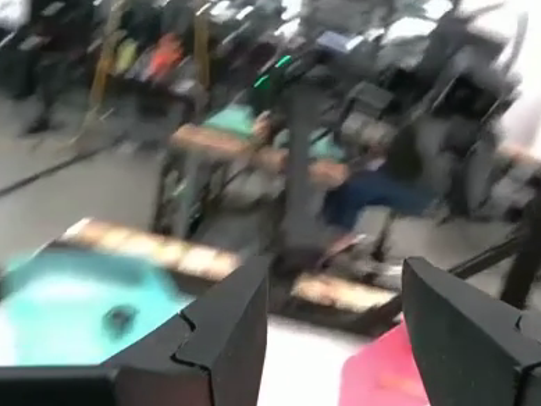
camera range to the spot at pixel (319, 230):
67.7 centimetres.
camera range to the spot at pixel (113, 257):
68.1 centimetres.
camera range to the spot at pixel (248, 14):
445.5 centimetres.
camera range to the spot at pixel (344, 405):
52.9 centimetres.
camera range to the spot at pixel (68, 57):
370.2 centimetres.
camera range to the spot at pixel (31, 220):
258.6 centimetres.
